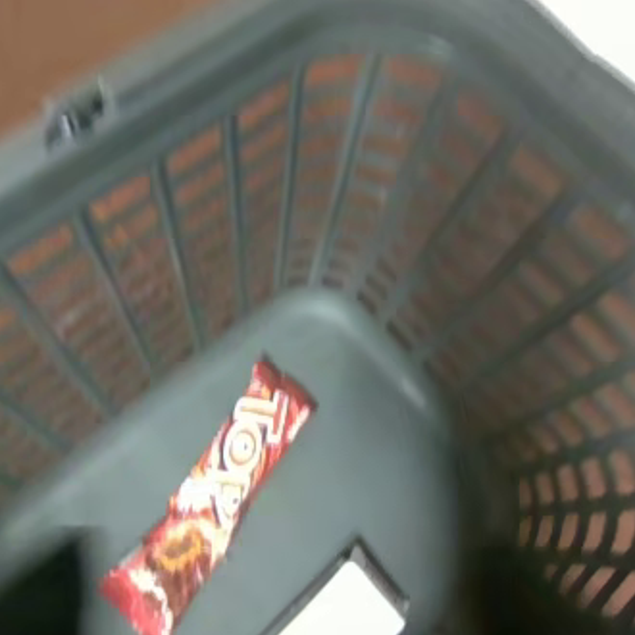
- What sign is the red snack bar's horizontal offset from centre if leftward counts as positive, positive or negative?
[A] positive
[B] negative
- A
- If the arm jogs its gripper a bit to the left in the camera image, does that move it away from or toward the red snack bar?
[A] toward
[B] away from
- A
